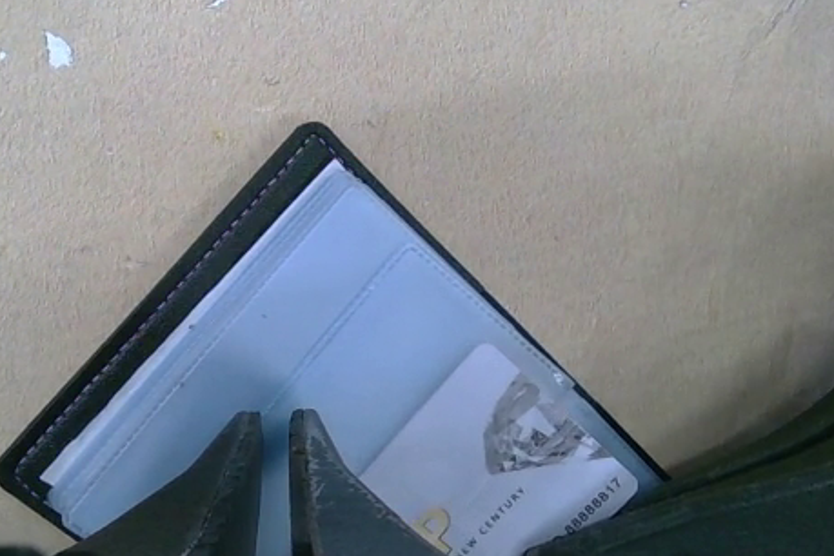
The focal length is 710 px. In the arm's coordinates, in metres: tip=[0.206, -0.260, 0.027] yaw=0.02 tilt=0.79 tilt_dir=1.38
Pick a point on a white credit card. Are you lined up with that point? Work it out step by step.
White credit card: at (491, 469)
Where the gripper would land if lowered straight down: (262, 411)
Gap right in the image ≈ 0.052 m
Gap up in the image ≈ -0.013 m
Image right, in the arm's axes = (cos(yaw), sin(yaw)) = (cos(0.02), sin(0.02)) = (1.000, 0.020)
Image up, in the arm's axes = (-sin(yaw), cos(yaw)) = (-0.020, 1.000)
Move = gap right × image right + gap up × image up = 0.052 × (1.000, 0.020) + (-0.013) × (-0.020, 1.000) = (0.052, -0.012) m
Goal = tip + move = (0.206, -0.260) + (0.052, -0.012) = (0.258, -0.272) m
Distance to move = √(0.052² + (-0.012)²) = 0.053 m
Lined up (within 0.02 m)? 0.053 ≥ 0.02, so no
